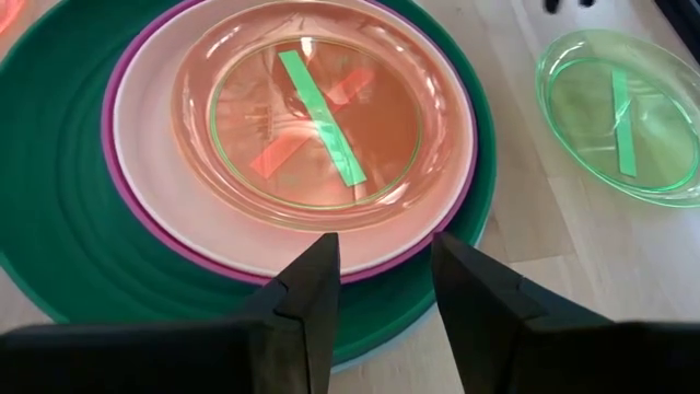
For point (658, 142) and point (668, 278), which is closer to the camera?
point (668, 278)

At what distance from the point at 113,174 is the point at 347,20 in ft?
0.519

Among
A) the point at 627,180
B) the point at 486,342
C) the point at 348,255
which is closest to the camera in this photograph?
the point at 486,342

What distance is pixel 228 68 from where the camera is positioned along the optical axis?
0.199 meters

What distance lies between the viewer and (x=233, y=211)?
0.170m

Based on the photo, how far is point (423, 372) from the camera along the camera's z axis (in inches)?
7.01

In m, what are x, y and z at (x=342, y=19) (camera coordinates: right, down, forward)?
(-0.004, -0.112, 0.221)

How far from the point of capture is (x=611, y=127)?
0.874 feet

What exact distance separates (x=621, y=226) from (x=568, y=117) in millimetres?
87

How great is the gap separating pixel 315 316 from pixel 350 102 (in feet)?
0.518

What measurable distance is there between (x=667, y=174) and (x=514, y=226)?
0.137 m

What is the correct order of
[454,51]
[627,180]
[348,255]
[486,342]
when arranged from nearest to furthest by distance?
[486,342]
[348,255]
[454,51]
[627,180]

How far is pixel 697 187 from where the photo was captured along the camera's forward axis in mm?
253

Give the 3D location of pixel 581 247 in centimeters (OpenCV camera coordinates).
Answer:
(14.5, 3.1, 22.0)

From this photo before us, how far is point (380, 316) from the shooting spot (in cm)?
15.2

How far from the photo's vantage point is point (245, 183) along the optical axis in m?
0.181

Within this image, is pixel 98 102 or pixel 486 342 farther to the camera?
pixel 98 102

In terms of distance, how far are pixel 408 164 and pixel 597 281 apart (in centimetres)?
13.7

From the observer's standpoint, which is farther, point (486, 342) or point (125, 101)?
point (125, 101)

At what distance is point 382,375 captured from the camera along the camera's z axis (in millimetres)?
175

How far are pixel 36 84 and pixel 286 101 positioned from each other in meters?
0.124

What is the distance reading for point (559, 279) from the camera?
209 mm

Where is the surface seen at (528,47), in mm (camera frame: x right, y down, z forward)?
(149, -125, 291)
